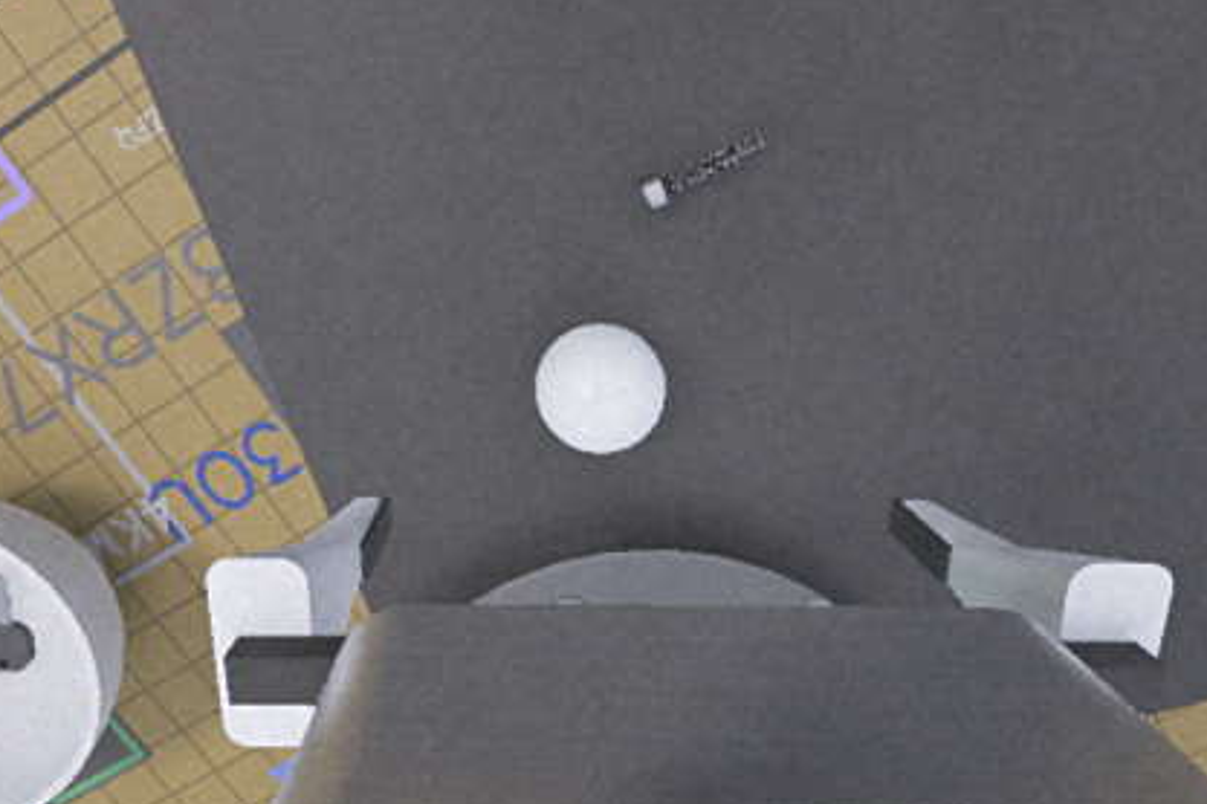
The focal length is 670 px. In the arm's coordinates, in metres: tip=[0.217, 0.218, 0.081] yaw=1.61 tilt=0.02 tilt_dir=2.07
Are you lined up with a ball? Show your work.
Ball: pixel (600, 388)
Spot straight below the gripper: (613, 433)
Gap right in the image ≈ -0.003 m
Gap up in the image ≈ 0.014 m
Image right, in the arm's axes = (cos(yaw), sin(yaw)) = (cos(1.61), sin(1.61)) = (-0.039, 0.999)
Image up, in the arm's axes = (-sin(yaw), cos(yaw)) = (-0.999, -0.039)
Move = gap right × image right + gap up × image up = -0.003 × (-0.039, 0.999) + 0.014 × (-0.999, -0.039) = (-0.014, -0.004) m
Goal = tip + move = (0.217, 0.218) + (-0.014, -0.004) = (0.203, 0.214) m
Distance to move = √((-0.014)² + (-0.004)²) = 0.015 m
Lined up (within 0.02 m)? 0.015 < 0.02, so yes
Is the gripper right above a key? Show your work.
Key: pixel (1, 631)
Spot straight below the gripper: (613, 433)
Gap right in the image ≈ -0.215 m
Gap up in the image ≈ -0.086 m
Image right, in the arm's axes = (cos(yaw), sin(yaw)) = (cos(1.61), sin(1.61)) = (-0.039, 0.999)
Image up, in the arm's axes = (-sin(yaw), cos(yaw)) = (-0.999, -0.039)
Move = gap right × image right + gap up × image up = -0.215 × (-0.039, 0.999) + (-0.086) × (-0.999, -0.039) = (0.094, -0.211) m
Goal = tip + move = (0.217, 0.218) + (0.094, -0.211) = (0.311, 0.007) m
Distance to move = √(0.094² + (-0.211)²) = 0.231 m
Lined up (within 0.02 m)? 0.231 ≥ 0.02, so no
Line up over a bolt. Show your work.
Bolt: pixel (696, 172)
Spot straight below the gripper: (613, 433)
Gap right in the image ≈ 0.028 m
Gap up in the image ≈ 0.074 m
Image right, in the arm's axes = (cos(yaw), sin(yaw)) = (cos(1.61), sin(1.61)) = (-0.039, 0.999)
Image up, in the arm's axes = (-sin(yaw), cos(yaw)) = (-0.999, -0.039)
Move = gap right × image right + gap up × image up = 0.028 × (-0.039, 0.999) + 0.074 × (-0.999, -0.039) = (-0.075, 0.025) m
Goal = tip + move = (0.217, 0.218) + (-0.075, 0.025) = (0.142, 0.243) m
Distance to move = √((-0.075)² + 0.025²) = 0.079 m
Lined up before the move (within 0.02 m)? 0.079 ≥ 0.02, so no
